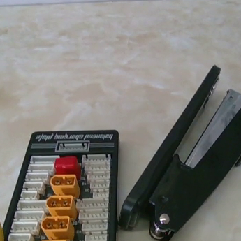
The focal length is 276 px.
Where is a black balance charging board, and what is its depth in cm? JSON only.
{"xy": [68, 219], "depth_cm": 15.4}
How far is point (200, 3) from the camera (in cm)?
42.0
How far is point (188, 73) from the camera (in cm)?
29.4
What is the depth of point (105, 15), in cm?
39.4
